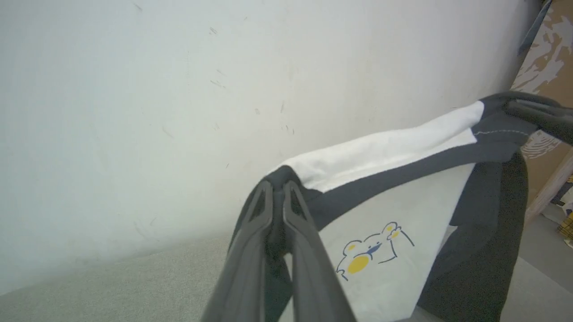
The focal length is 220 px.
Between point (x=438, y=60) and point (x=164, y=290), which is nearer the lens?

Point (x=164, y=290)

Between point (x=449, y=84) and point (x=322, y=113), which is nearer the lens?

Point (x=322, y=113)

Between point (x=365, y=118) and point (x=236, y=100), which is nearer the lens?

Point (x=236, y=100)

How far is point (x=449, y=84) away from point (x=322, y=113)? No need to be exact.

480 mm

Depth estimate for point (x=382, y=105), please. No need to be exact.

645 mm

dist point (x=164, y=290) to point (x=365, y=118)? No need to be exact.

619 mm

